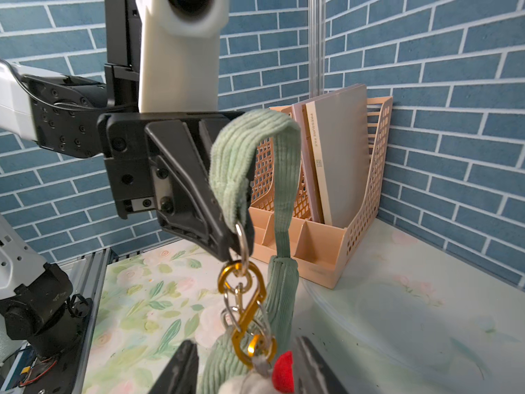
How much reach is still needed along the approach axis to get level with the peach file rack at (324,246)? (in centimetres) Just the number.
33.6

Need to know: does aligning with the peach file rack require a leftward move of the jaws? Answer yes or no.
No.

